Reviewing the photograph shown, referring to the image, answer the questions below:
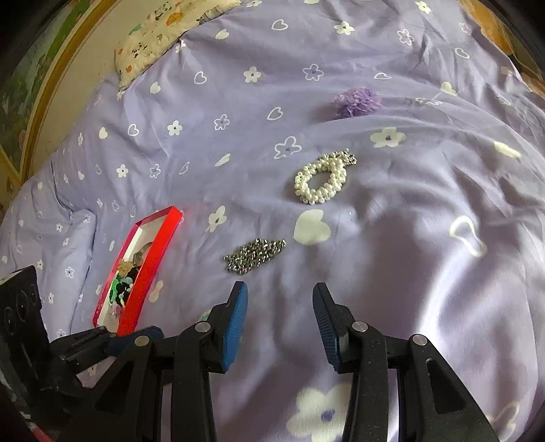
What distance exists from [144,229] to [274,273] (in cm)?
42.8

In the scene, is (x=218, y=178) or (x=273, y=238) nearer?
(x=273, y=238)

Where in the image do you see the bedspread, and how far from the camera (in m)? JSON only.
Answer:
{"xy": [426, 272], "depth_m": 0.098}

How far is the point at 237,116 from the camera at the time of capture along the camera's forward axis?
1.406ft

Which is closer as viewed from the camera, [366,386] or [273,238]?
[366,386]

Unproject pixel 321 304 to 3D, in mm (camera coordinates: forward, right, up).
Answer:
(100, 22, -36)

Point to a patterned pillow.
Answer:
[167,34]

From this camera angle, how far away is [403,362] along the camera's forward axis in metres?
0.062

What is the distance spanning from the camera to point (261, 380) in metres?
0.120

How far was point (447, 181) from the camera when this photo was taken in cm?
13.6

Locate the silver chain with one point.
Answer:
(255, 259)

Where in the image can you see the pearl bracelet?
(322,180)

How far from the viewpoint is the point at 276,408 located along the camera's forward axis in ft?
0.315

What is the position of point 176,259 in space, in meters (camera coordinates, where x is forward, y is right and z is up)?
(0.289, -0.152, -0.039)

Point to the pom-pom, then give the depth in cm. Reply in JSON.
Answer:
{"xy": [356, 101], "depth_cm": 24.1}

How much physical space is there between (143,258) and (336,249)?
37.5 centimetres

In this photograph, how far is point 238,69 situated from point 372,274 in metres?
0.514

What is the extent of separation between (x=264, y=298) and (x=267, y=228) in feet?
0.249

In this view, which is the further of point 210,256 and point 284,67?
point 284,67

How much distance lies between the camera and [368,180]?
178 mm

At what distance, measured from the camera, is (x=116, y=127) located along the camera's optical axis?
427 mm

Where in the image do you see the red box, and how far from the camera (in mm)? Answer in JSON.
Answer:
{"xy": [143, 269], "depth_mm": 288}

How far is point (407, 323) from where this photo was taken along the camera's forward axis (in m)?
0.088
